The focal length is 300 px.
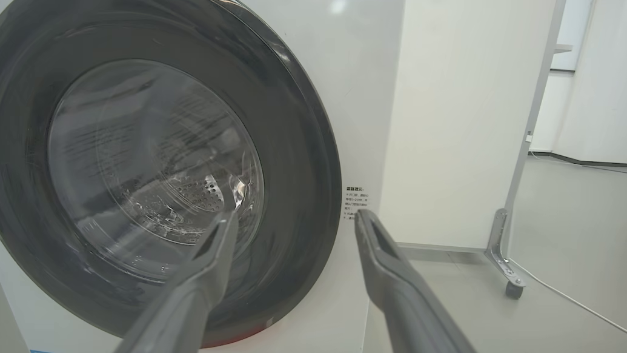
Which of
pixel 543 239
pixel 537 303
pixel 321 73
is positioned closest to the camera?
pixel 321 73

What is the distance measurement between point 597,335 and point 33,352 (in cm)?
131.2

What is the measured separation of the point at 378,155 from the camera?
38.5 cm

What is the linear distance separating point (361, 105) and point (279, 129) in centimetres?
10.2

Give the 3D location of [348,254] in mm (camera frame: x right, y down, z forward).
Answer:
(50, 112, 419)

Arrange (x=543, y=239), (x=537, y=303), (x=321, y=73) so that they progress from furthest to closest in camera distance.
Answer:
(x=543, y=239) → (x=537, y=303) → (x=321, y=73)

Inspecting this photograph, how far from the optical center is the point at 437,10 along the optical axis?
0.90m

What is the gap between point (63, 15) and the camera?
319 mm

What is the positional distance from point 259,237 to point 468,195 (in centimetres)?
86.9

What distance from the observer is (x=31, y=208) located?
1.308 feet

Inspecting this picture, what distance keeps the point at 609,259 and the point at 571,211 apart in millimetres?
620

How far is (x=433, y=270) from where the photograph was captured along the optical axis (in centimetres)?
105.9

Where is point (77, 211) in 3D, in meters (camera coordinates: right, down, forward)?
(-0.348, 0.051, 0.422)

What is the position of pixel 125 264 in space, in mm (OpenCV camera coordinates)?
(-282, 130, 424)

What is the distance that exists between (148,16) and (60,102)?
17.1 centimetres

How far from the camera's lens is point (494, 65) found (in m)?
0.93

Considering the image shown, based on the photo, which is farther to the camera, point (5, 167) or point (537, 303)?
point (537, 303)

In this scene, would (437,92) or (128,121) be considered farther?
(437,92)

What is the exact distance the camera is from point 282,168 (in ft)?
1.23

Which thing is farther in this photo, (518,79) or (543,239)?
(543,239)

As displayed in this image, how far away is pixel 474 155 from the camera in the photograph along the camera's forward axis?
0.99 meters

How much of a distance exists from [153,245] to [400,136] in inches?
31.29

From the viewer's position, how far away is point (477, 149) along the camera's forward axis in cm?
98.8
